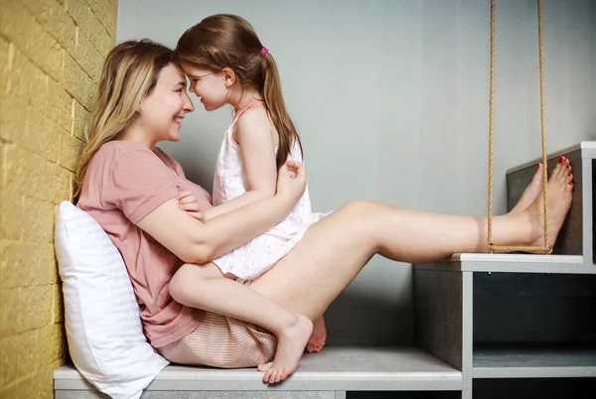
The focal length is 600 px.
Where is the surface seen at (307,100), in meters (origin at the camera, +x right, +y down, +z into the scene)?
(0.03, -0.30, 1.84)

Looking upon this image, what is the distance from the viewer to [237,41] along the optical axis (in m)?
1.48

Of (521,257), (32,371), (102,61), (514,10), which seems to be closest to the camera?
(32,371)

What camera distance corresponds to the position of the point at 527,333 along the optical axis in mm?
1851

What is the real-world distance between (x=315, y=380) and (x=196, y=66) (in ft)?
2.64

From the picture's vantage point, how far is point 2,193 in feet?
3.20

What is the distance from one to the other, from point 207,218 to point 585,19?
56.5 inches

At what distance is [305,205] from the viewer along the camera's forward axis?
1.54 metres

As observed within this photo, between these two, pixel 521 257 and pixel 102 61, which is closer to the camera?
pixel 521 257

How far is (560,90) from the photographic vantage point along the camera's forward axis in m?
1.93

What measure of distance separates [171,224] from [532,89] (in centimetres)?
128

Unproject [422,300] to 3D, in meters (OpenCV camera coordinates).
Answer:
(0.35, 0.29, 1.70)

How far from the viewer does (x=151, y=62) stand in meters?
1.43

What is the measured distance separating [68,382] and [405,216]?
0.81 metres

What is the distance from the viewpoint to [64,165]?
128cm

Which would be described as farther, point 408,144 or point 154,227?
point 408,144

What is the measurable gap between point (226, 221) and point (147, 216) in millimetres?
164

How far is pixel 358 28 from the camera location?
6.15 feet

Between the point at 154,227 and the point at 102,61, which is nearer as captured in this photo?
the point at 154,227

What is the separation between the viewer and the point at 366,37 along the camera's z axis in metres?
1.88

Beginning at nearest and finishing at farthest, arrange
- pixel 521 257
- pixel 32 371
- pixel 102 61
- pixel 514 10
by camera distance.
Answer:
pixel 32 371 < pixel 521 257 < pixel 102 61 < pixel 514 10

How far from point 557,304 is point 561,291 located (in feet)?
0.24

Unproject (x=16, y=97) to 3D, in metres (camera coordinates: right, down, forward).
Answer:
(-0.48, -0.17, 1.01)
